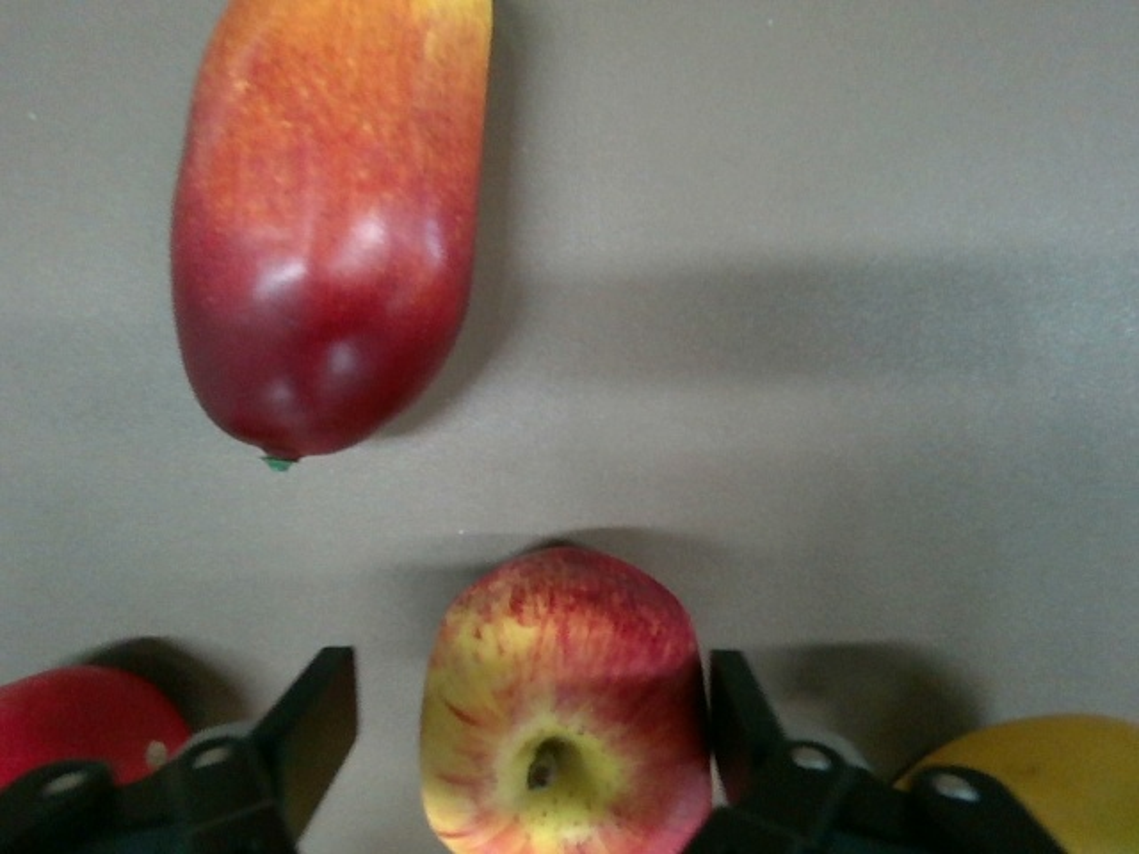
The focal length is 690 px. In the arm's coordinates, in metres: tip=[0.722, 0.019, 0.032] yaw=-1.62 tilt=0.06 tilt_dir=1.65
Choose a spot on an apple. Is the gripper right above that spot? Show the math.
Apple: pixel (563, 725)
Where the gripper would land: (531, 695)
Offset right in the picture ≈ 0.010 m
Offset up in the picture ≈ 0.008 m, after correcting for the viewing angle (in raw pixels, the point is below the landing spot)
Picture right, in the arm's axes = (cos(yaw), sin(yaw)) = (cos(-1.62), sin(-1.62)) = (-0.049, -0.999)
Picture up, in the arm's axes = (-sin(yaw), cos(yaw)) = (0.999, -0.049)
Move = offset right × picture right + offset up × picture up = 0.010 × (-0.049, -0.999) + 0.008 × (0.999, -0.049) = (0.008, -0.010) m
Goal = tip + move = (0.722, 0.019) + (0.008, -0.010) = (0.730, 0.009) m
Distance to move = √(0.008² + (-0.010)²) = 0.013 m
Lined up (within 0.02 m)? 0.013 < 0.02, so yes
